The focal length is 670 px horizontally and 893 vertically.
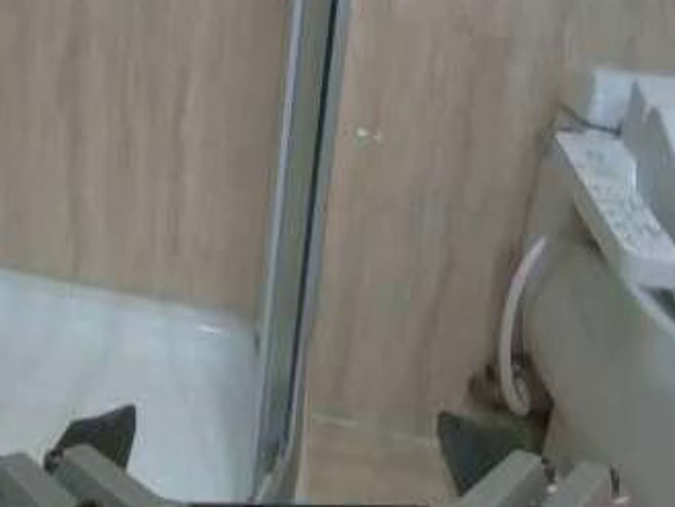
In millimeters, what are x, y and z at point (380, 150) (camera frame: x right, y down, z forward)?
(75, -142, 1234)

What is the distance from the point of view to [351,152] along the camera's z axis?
1.223 meters

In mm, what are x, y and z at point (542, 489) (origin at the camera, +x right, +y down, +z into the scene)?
(49, 42, 171)

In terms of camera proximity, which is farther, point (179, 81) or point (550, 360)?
point (179, 81)

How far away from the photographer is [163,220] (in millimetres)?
1245

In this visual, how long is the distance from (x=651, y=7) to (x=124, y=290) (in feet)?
3.338

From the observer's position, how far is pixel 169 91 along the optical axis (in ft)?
3.900

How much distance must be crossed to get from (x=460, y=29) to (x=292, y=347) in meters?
0.560

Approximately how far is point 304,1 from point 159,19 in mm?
509

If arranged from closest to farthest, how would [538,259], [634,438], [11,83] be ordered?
[634,438] → [538,259] → [11,83]

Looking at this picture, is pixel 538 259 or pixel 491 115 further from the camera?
pixel 491 115

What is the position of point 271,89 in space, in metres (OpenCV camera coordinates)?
(-0.118, -0.219, 1.176)

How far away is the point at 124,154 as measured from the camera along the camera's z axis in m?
1.213

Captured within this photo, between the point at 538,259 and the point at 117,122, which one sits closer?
the point at 538,259

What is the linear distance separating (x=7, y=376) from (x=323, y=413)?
1.942ft

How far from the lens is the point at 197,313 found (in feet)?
4.194

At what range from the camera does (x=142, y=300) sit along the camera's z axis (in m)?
1.277

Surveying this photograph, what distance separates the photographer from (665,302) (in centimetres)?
85.0

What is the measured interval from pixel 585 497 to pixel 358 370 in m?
1.182

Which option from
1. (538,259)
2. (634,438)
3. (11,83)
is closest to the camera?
(634,438)

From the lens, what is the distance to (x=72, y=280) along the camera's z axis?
49.92 inches

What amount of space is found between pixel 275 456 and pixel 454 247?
52.0 centimetres

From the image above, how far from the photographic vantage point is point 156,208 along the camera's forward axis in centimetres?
123.9
